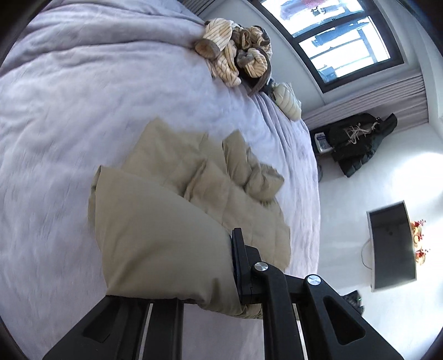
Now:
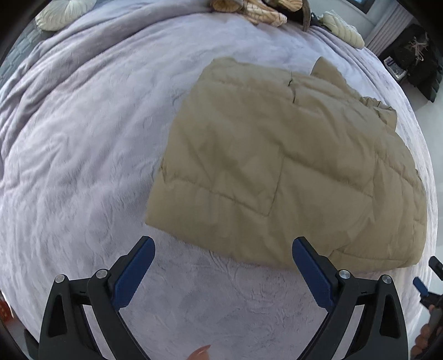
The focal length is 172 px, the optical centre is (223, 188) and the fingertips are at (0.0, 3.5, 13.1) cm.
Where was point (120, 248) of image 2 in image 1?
[67, 214]
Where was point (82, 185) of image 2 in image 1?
[48, 159]
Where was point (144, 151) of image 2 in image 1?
[98, 156]
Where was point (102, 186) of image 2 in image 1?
[65, 167]
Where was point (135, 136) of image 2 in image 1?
[95, 142]
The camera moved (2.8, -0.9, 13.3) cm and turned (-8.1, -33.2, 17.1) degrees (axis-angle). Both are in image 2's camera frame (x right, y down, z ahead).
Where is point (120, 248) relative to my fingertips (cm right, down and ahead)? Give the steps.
Same point in image 1: (67, 214)
Lens distortion: too large to triangulate
Estimated depth ≈ 15.5 cm
Right of the camera ≈ -11.3 cm
Down from the camera ≈ 6.6 cm
From the fingertips = (right, down, depth) - fingertips = (-11.3, 6.6, 15.5) - (0.0, 3.5, 13.1) = (-11.3, 3.1, 2.4) cm
Between the fingers? no
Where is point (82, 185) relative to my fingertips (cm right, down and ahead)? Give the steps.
Same point in image 1: (48, 159)
Lens distortion: too large to triangulate
Estimated depth ≈ 17.4 cm
Right of the camera ≈ -19.0 cm
Down from the camera ≈ -0.4 cm
From the fingertips = (right, down, depth) - fingertips = (-19.0, -0.4, 17.4) - (0.0, 3.5, 13.1) = (-19.0, -3.9, 4.3) cm
Between the fingers? no
